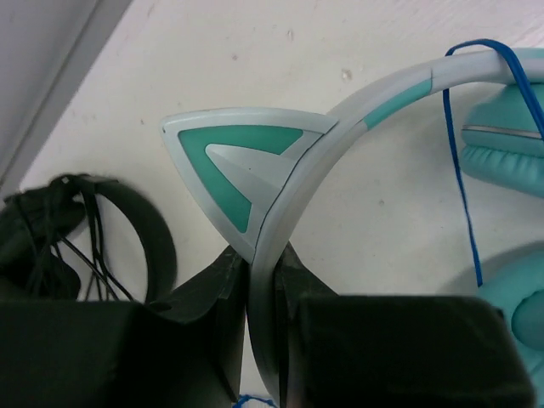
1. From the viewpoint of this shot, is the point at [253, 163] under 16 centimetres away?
yes
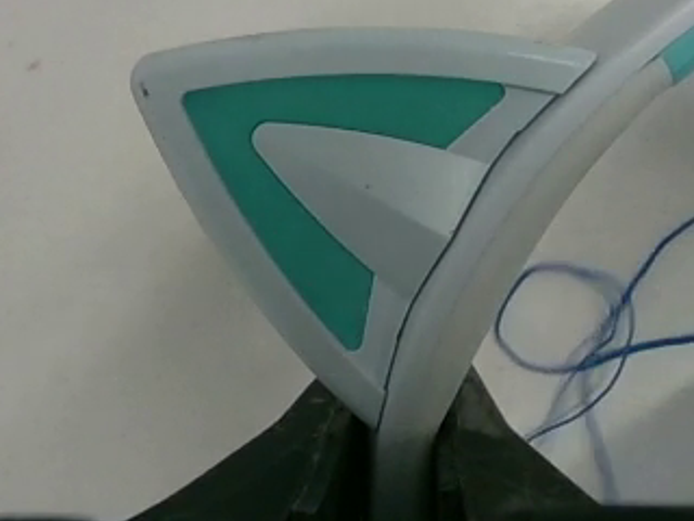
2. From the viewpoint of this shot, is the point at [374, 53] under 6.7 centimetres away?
no
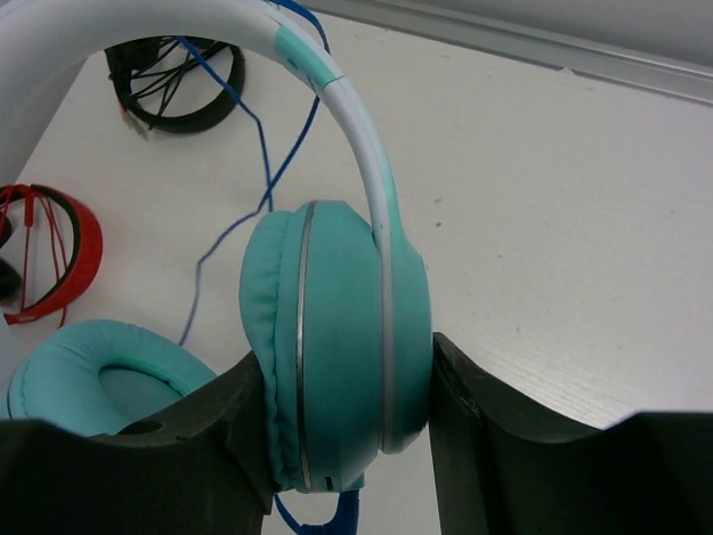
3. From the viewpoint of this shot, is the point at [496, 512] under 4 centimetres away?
no
